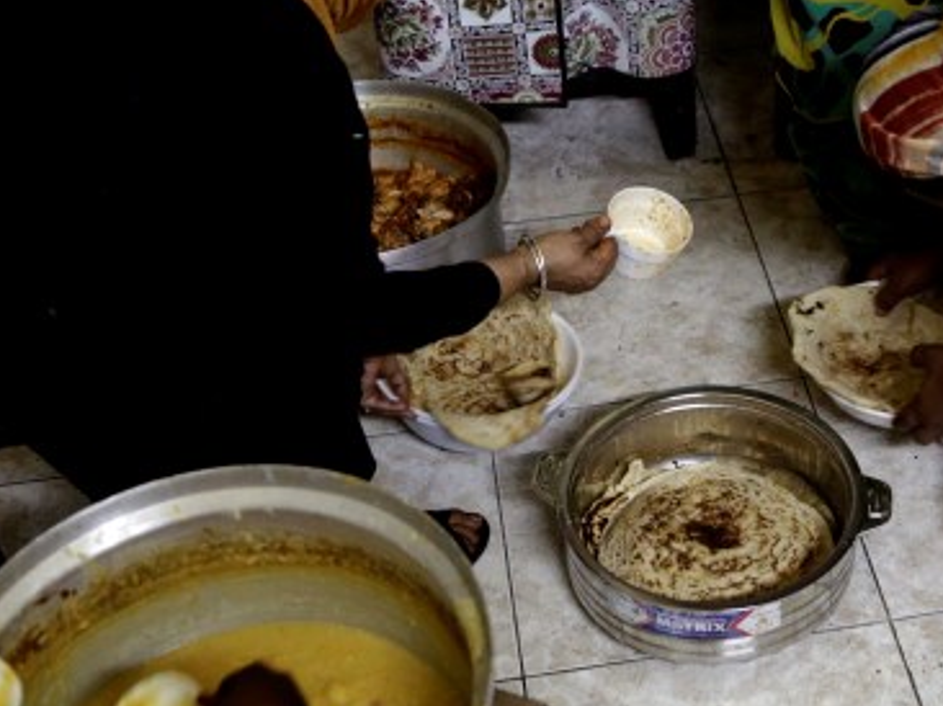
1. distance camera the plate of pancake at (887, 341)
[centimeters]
208.4 cm, roughly.
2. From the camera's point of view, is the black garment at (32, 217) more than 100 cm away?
Yes
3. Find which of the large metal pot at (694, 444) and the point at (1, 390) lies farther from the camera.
The large metal pot at (694, 444), I'd say.
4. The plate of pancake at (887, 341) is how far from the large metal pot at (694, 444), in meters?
approx 0.268 m
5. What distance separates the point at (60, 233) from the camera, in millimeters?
Depth: 1496 mm.
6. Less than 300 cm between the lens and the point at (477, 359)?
Yes
